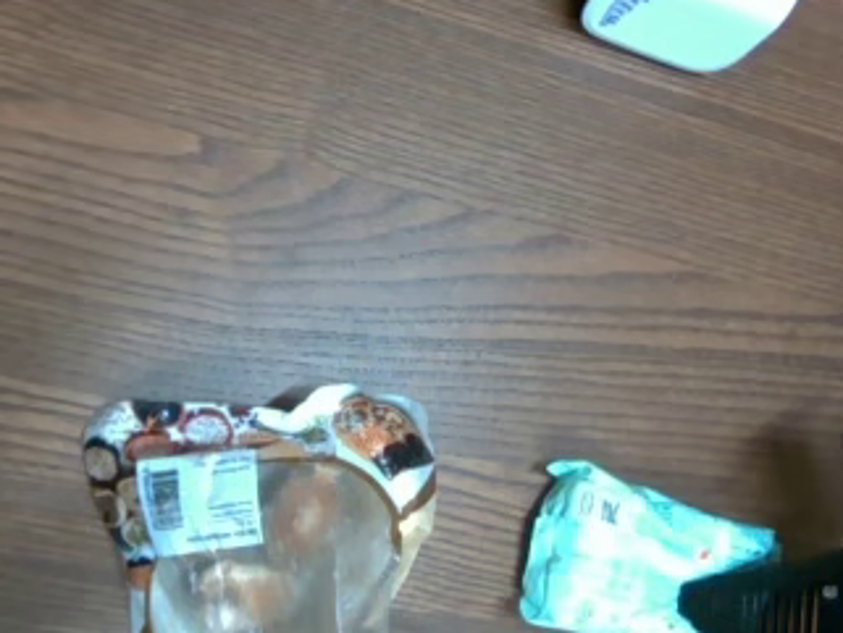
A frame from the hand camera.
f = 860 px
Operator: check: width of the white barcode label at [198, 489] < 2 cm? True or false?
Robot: False.
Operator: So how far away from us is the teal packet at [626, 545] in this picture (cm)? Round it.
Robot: Approximately 39 cm.
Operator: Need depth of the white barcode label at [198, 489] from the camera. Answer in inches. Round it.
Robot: Approximately 13 in.
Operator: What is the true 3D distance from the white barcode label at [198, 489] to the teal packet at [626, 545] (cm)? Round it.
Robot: Approximately 20 cm.
